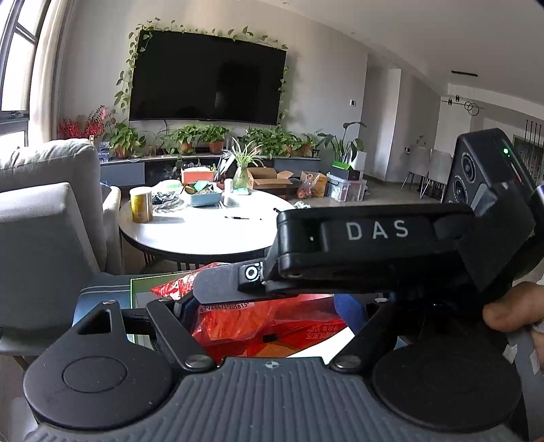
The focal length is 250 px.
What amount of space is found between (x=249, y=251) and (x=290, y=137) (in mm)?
2192

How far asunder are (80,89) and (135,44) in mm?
617

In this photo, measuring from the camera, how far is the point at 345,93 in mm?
2965

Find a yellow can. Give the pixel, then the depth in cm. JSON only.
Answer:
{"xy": [140, 206], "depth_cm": 79.1}

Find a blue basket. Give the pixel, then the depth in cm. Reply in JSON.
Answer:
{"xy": [205, 197], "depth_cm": 98.9}

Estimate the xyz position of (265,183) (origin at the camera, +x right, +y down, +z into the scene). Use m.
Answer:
(-0.054, -0.393, 2.222)

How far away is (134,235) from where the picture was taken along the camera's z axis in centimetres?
72.5

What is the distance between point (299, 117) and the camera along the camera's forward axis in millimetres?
2765

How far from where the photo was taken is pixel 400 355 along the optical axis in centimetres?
5.8

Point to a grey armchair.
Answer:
[44,224]

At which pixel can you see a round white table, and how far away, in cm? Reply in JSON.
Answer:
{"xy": [210, 234], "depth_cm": 79.2}

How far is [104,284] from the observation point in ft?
1.174

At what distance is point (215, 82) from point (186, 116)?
43.2 centimetres

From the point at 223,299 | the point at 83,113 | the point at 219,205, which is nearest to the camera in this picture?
the point at 223,299

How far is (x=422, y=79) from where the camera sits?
138.86 inches

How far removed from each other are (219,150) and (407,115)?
3.470 meters

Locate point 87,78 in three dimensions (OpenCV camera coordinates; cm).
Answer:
(-159.1, -130.2, 148.0)

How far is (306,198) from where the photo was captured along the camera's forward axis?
268.3 centimetres

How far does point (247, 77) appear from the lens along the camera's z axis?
88.47 inches

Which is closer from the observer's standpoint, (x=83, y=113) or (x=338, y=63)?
(x=83, y=113)
